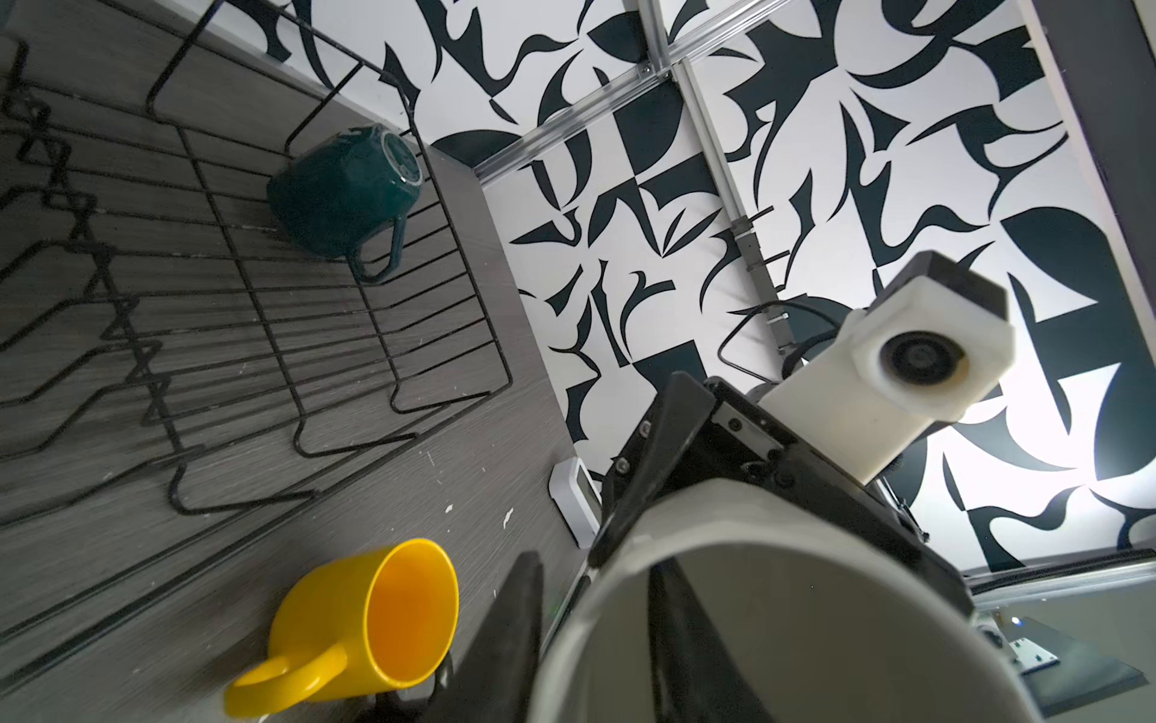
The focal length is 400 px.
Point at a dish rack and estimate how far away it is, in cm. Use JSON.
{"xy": [214, 380], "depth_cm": 29.4}
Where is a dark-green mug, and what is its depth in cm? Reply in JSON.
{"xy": [347, 189], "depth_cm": 34.0}
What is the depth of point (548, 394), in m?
0.799
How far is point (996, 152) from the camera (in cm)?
65.2
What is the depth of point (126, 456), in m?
0.240
